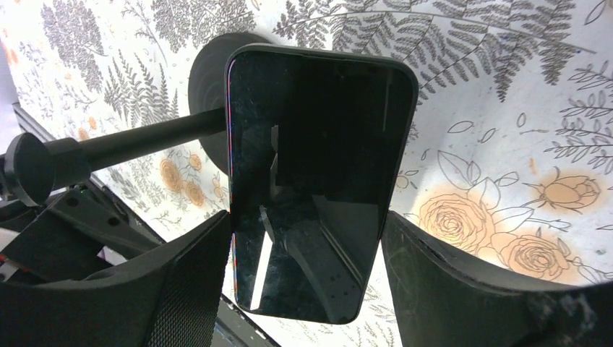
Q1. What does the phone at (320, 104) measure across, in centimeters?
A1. 7.0

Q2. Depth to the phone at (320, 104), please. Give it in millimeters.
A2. 118

